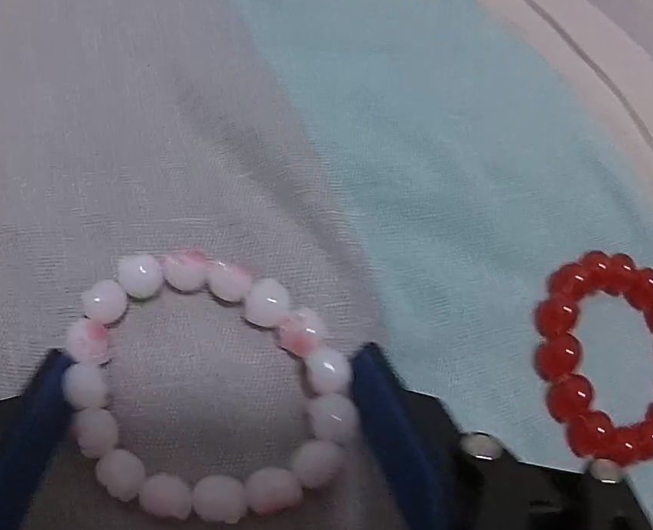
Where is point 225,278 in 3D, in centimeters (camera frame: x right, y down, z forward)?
(-2.6, 0.3, 12.1)

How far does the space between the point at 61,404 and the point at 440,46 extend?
0.691 feet

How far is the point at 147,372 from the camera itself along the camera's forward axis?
0.353 feet

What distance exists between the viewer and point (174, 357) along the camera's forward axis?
0.365ft

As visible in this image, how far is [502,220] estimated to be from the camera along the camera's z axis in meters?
0.154

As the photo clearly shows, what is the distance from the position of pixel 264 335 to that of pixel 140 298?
0.034m

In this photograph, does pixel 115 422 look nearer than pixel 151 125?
Yes

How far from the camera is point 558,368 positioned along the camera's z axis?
131 mm

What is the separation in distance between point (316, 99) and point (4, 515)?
160 millimetres

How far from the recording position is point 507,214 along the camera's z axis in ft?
0.512

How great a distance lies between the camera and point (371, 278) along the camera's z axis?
13.4 centimetres

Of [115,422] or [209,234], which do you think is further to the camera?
[209,234]

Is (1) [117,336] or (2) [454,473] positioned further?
(1) [117,336]

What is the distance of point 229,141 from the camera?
0.491 ft

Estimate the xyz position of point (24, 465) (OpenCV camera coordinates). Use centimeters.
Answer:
(-5.3, 3.9, 6.8)

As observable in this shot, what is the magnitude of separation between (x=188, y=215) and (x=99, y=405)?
0.061m

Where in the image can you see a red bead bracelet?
(614, 360)

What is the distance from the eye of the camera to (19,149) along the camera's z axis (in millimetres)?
133
